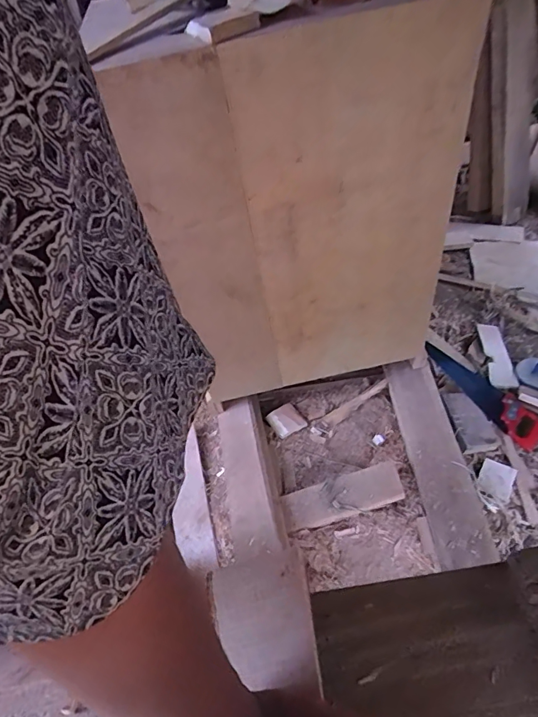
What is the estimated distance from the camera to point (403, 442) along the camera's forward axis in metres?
1.313

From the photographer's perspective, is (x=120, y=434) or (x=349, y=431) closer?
(x=120, y=434)

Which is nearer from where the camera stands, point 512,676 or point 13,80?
point 13,80

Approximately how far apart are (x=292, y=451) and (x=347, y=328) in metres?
0.418

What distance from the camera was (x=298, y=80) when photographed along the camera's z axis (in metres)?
0.834

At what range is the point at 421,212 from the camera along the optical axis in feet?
3.248

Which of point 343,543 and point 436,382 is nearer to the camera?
point 343,543

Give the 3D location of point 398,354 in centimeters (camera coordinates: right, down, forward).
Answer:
(38.5, -1.1, 133.2)

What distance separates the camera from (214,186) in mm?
857

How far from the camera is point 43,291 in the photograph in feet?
0.405

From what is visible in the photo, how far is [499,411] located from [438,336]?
39.3 centimetres

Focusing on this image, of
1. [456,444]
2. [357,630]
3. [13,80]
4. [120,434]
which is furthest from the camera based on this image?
[456,444]

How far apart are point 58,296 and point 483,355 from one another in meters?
1.636

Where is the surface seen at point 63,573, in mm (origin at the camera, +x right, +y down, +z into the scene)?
(-71, 74, 155)

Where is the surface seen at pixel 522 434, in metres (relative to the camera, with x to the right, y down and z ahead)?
(0.754, 0.226, 1.333)

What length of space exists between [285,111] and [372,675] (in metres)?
0.889

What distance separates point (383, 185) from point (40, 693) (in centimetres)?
87.4

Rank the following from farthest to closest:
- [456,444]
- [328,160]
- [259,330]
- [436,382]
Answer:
[436,382] → [456,444] → [259,330] → [328,160]

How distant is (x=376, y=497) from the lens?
1.144 meters

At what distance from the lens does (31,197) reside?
0.118 metres

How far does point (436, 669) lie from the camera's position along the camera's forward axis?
1.156 ft

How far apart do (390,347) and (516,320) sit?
75.5 centimetres

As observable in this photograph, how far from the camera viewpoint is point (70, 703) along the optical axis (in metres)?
0.367
